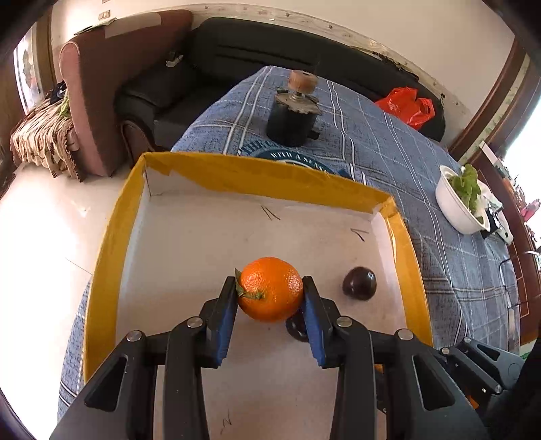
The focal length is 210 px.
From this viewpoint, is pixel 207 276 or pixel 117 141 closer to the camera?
pixel 207 276

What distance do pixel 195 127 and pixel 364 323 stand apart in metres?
0.276

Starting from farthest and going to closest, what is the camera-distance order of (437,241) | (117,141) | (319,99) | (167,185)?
(117,141)
(319,99)
(437,241)
(167,185)

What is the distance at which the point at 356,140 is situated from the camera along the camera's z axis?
11.62 inches

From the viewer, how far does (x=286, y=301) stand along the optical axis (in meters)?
0.099

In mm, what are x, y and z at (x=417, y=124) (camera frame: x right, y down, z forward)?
(680, -478, 691)

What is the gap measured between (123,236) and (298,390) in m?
0.159

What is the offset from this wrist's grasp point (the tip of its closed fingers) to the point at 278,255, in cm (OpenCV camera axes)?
(0.7, -1.3, 3.1)

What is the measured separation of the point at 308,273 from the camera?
16.1 cm

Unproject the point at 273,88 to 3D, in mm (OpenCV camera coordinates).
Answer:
(7, -252, 317)

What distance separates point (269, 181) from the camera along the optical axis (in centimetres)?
16.9

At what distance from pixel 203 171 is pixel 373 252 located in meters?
0.174

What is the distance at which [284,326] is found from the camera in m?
0.135

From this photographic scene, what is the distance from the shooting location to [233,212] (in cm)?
16.8

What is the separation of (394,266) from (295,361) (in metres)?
0.128

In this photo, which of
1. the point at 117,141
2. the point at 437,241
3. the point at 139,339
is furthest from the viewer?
the point at 117,141

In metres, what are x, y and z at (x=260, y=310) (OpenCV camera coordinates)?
(-0.004, 0.041, 0.099)

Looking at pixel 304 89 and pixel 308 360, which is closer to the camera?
pixel 308 360

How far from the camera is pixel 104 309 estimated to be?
0.085 metres

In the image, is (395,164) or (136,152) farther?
(136,152)

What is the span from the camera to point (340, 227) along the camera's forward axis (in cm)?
19.3

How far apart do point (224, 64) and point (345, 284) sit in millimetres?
1403

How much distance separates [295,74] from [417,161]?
323mm

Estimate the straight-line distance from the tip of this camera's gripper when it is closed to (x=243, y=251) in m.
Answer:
0.035

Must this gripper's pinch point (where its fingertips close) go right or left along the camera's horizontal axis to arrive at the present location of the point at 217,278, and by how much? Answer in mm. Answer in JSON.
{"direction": "left", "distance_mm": 36}

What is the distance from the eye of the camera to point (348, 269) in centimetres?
17.2

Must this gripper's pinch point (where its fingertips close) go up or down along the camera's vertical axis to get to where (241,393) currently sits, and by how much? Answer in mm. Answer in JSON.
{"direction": "down", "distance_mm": 73}
